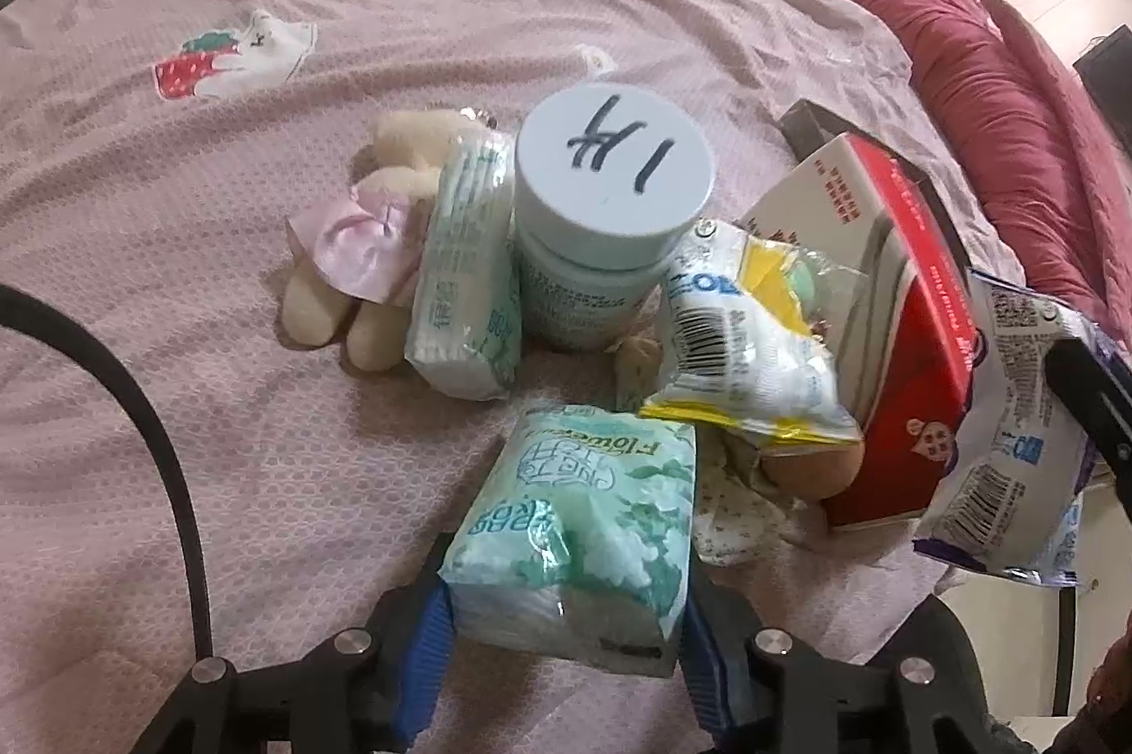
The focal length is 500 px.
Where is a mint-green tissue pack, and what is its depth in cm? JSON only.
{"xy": [569, 557], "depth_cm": 9.5}
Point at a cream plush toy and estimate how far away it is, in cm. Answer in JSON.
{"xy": [355, 247], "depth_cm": 14.7}
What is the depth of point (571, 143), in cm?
10.8
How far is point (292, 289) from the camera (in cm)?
14.9
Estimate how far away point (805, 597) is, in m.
0.210
